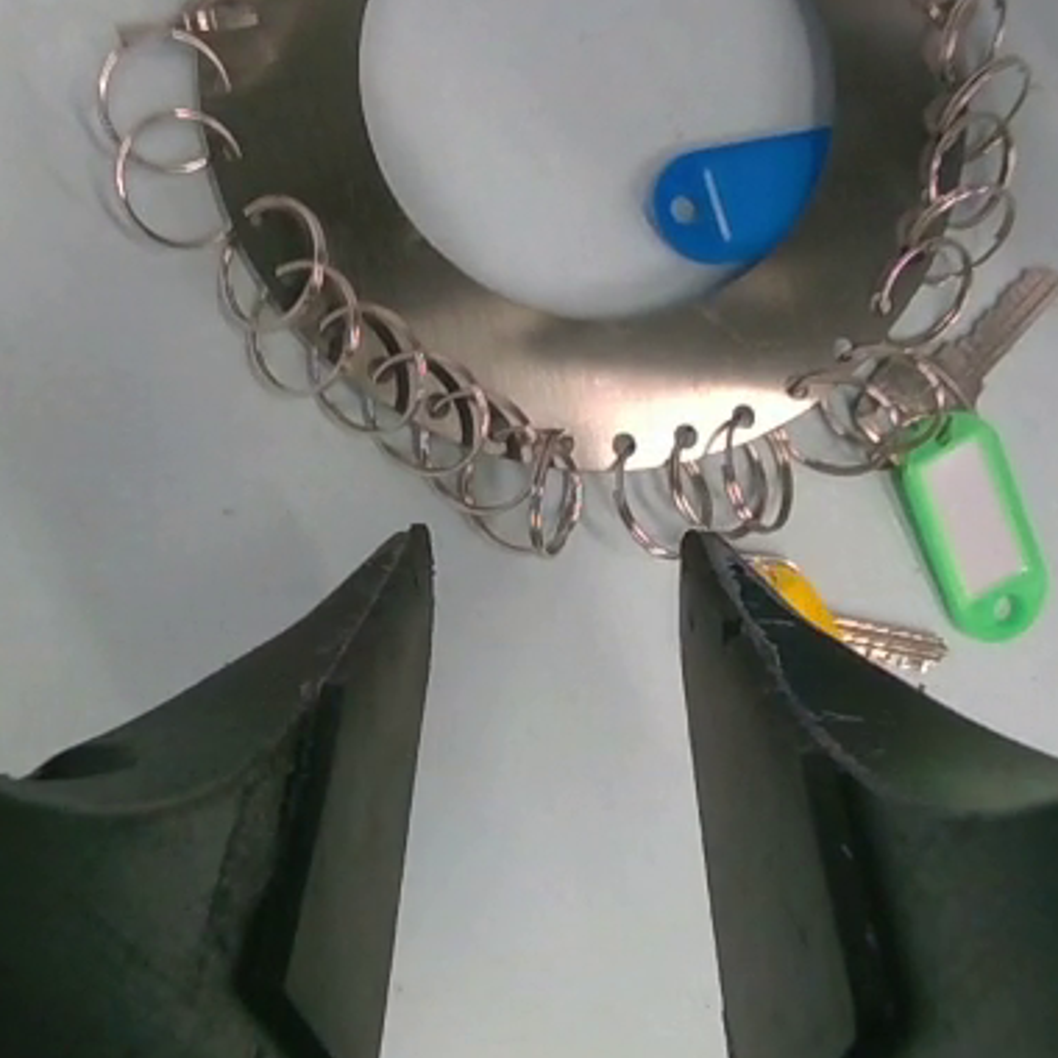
Operator: In the camera view, does sliding the blue key seen at (736, 201) away from the green key seen at (973, 530) mean moving it left or right?
Robot: left
Operator: If columns are counted from the image's right edge, is the green key seen at (973, 530)'s column number minus the blue key seen at (736, 201)'s positive or negative?
Robot: negative
Operator: Zoomed in at the top of this image and scrolling down, which of the blue key seen at (736, 201) or the green key seen at (973, 530) comes into view first?
Robot: the blue key
Operator: If this image were a map with north pointing down, which of the green key seen at (973, 530) or the blue key seen at (736, 201) would lie further north?
Robot: the green key
